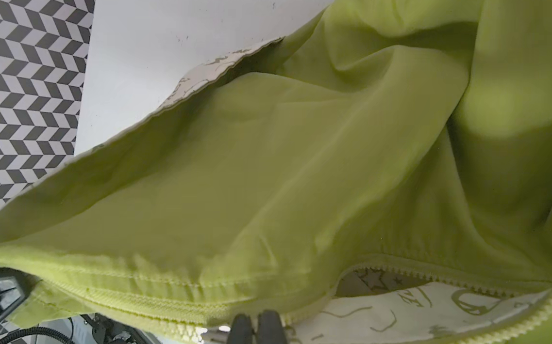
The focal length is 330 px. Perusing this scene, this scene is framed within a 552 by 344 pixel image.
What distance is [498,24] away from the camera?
0.180 meters

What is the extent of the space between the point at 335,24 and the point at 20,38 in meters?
0.522

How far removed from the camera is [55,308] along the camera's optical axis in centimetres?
17.8

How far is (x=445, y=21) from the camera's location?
0.716 ft

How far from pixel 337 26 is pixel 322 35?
0.048 ft

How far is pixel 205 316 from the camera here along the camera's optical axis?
0.129 m

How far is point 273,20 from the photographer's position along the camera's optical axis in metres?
0.317

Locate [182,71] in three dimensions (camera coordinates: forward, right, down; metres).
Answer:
(0.391, -0.117, -0.118)

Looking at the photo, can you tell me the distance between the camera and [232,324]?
0.284ft

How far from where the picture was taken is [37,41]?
0.494 m

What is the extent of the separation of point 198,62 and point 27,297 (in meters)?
0.285

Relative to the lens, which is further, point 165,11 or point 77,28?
point 77,28

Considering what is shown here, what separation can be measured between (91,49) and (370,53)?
0.471m

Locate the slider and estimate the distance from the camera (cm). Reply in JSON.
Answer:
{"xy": [212, 334], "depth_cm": 12.2}

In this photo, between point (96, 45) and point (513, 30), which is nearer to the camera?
point (513, 30)

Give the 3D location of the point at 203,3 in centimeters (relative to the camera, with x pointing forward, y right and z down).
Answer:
(37.1, -8.7, -19.1)

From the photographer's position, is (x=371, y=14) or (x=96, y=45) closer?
(x=371, y=14)

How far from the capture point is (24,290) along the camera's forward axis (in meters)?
0.162
